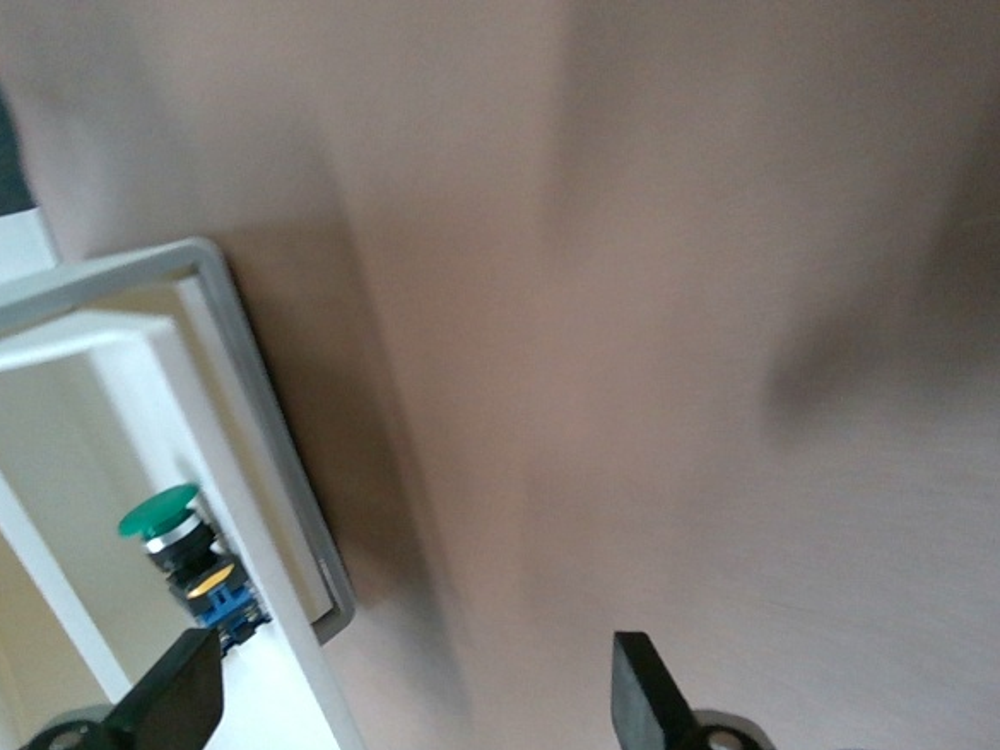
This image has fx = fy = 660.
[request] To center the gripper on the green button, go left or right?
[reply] left
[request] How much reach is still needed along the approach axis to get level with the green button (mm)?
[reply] 206
